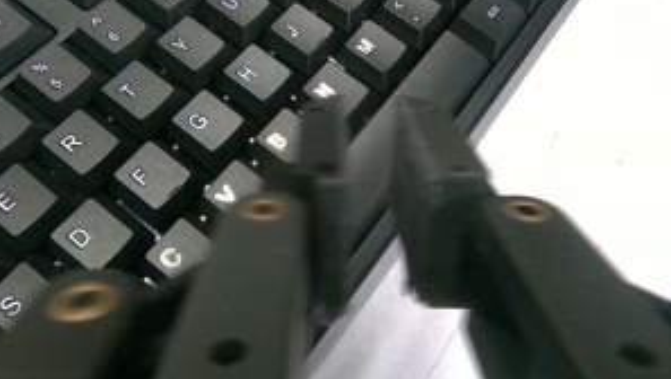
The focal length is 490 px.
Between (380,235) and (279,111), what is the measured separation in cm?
4.3

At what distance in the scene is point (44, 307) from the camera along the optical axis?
0.202 ft

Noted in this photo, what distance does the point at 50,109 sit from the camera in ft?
0.395

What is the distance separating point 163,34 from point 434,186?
88 mm

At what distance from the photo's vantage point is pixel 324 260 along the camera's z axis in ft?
0.279

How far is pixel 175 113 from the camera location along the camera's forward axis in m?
0.127

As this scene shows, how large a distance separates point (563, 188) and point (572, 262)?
0.297 feet

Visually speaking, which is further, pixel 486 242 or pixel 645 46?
pixel 645 46

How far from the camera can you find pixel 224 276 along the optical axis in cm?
6.6

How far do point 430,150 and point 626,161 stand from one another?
0.099 m

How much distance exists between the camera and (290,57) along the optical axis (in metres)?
0.134

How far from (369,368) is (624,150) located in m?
0.106

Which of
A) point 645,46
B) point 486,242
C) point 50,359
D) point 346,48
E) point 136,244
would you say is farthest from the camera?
point 645,46

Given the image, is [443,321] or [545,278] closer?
[545,278]

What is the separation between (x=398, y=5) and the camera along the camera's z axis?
5.60 inches

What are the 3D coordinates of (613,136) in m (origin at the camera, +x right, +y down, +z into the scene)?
(0.089, -0.017, 0.157)

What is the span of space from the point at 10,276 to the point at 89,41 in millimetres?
62

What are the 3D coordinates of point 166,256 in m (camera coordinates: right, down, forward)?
(-0.038, 0.015, 0.110)

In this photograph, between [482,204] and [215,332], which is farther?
[482,204]

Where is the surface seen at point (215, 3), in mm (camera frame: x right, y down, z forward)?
(-33, -51, 135)

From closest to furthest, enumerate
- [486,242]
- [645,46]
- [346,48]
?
[486,242], [346,48], [645,46]

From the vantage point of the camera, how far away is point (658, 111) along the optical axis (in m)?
0.162

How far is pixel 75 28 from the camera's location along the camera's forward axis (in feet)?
0.422
